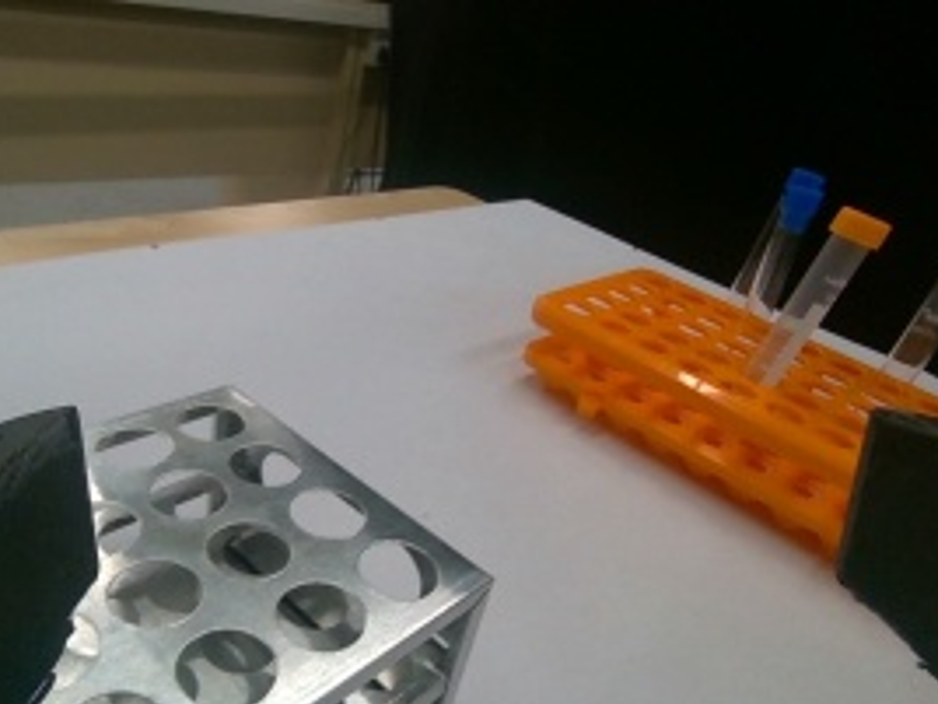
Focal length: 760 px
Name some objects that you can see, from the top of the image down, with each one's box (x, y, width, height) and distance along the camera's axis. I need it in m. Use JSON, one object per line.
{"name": "blue-capped tube", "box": [732, 168, 90, 151], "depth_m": 0.400}
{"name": "clear glass test tube", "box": [749, 207, 140, 178], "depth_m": 0.319}

